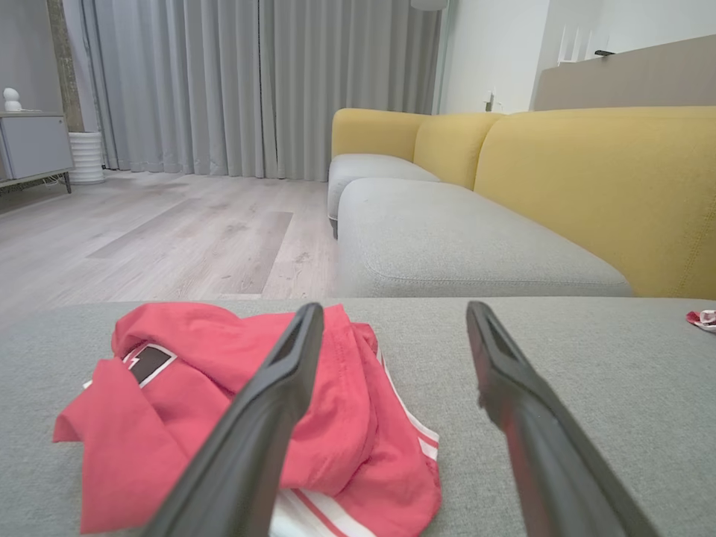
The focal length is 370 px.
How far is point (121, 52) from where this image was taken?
3.189m

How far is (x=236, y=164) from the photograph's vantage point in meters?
3.563

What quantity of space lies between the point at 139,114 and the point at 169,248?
2.379 m

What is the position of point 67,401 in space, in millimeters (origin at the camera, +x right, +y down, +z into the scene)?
(-206, 95, 265)

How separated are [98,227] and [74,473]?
202.5 cm

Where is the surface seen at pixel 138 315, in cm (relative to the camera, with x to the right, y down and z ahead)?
(-15.9, 3.5, 27.5)

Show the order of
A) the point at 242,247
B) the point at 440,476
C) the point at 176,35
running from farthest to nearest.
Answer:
1. the point at 176,35
2. the point at 242,247
3. the point at 440,476

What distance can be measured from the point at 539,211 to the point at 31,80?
3326 millimetres

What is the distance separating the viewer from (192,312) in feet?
0.933

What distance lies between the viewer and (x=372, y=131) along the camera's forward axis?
2.729 meters

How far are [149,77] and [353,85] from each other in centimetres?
173.7

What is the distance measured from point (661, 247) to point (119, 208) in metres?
2.539

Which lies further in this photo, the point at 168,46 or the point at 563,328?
the point at 168,46

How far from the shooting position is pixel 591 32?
5.312 feet

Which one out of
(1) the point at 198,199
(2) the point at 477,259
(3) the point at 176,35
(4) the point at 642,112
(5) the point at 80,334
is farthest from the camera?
(3) the point at 176,35

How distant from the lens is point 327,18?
3.199 metres

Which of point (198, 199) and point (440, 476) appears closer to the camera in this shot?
point (440, 476)

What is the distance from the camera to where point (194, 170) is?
11.668ft

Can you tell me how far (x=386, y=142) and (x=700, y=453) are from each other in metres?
2.745

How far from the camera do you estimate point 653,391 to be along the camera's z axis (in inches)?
10.72

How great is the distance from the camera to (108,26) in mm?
3119

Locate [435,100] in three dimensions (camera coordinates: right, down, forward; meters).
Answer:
(0.727, -1.568, 3.388)

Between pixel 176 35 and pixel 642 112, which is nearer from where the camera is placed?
pixel 642 112
